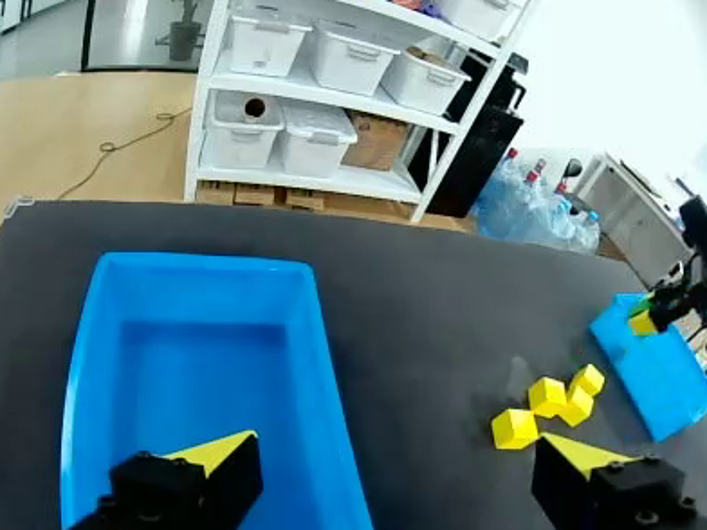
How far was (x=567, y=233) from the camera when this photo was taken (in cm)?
164.3

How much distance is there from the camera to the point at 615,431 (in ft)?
1.19

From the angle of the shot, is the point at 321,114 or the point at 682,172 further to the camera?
the point at 682,172

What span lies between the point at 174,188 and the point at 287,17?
2.760ft

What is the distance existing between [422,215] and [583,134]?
1589 millimetres

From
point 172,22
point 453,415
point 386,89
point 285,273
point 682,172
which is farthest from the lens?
point 682,172

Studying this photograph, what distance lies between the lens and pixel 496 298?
1.548 feet

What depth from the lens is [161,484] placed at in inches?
2.57

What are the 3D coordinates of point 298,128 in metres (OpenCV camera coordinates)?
(-0.223, -0.534, 1.417)

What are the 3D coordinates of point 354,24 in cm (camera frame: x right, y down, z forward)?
(-2.7, -113.1, 152.5)

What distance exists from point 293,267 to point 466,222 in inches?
74.68

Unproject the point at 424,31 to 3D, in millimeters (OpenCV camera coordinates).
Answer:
(317, -1178, 1620)

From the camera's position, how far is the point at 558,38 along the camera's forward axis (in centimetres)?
178.7

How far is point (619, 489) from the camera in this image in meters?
0.05

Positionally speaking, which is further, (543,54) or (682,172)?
(682,172)

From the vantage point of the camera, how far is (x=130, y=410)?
232 mm

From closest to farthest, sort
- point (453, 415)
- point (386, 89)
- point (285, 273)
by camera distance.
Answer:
point (285, 273), point (453, 415), point (386, 89)

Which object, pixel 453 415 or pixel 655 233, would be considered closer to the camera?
pixel 453 415

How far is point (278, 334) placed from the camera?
0.33m

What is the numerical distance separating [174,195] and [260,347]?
4.594ft

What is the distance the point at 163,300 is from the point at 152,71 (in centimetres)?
292.1

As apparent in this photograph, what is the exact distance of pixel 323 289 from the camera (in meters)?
0.38

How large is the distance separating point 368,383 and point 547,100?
2.49m
